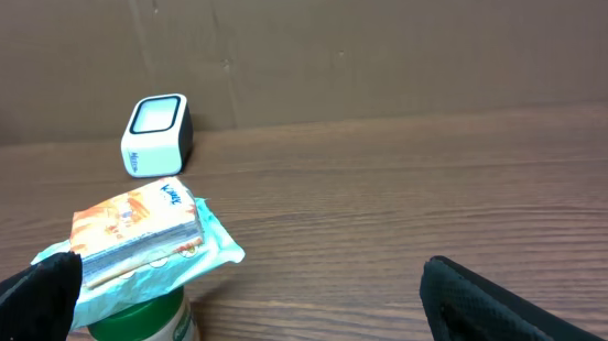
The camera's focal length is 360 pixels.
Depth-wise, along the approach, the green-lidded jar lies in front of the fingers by 82 millimetres.
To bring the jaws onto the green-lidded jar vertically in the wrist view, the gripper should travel 121 millimetres down.
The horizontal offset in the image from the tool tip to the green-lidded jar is 60 millimetres to the left.
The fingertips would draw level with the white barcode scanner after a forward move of 389 millimetres.
